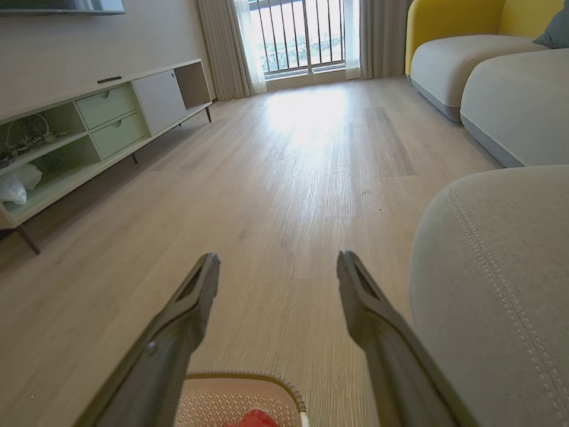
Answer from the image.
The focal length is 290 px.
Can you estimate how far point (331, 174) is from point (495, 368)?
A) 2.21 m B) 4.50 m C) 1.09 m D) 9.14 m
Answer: C) 1.09 m
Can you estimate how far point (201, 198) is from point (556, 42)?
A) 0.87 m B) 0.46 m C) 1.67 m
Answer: C) 1.67 m
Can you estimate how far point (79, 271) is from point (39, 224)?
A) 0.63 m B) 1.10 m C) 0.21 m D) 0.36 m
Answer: A) 0.63 m
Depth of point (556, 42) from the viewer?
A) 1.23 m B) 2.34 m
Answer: A) 1.23 m
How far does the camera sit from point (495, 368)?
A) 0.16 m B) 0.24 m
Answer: B) 0.24 m
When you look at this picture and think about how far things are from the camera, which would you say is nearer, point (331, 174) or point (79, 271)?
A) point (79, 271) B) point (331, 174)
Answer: A) point (79, 271)
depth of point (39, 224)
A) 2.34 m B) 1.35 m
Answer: B) 1.35 m
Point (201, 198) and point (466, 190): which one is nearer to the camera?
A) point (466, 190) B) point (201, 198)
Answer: A) point (466, 190)
